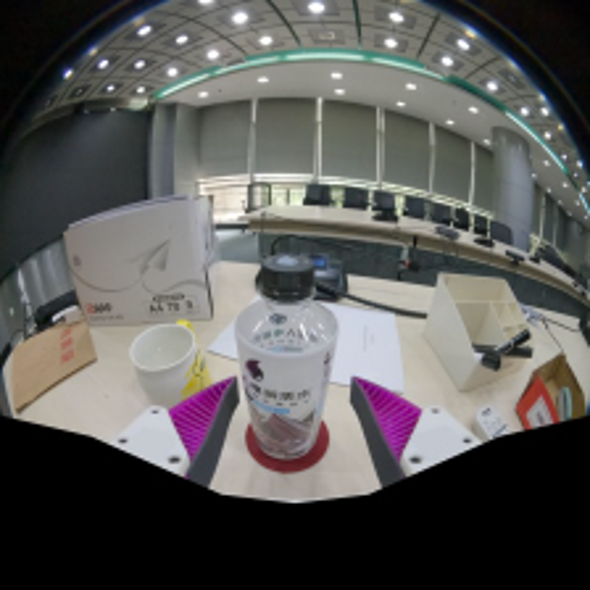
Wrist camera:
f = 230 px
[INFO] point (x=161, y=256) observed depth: 32 cm
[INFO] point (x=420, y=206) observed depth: 408 cm
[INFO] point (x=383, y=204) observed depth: 427 cm
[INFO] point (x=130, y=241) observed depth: 29 cm
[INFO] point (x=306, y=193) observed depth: 410 cm
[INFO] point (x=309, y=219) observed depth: 158 cm
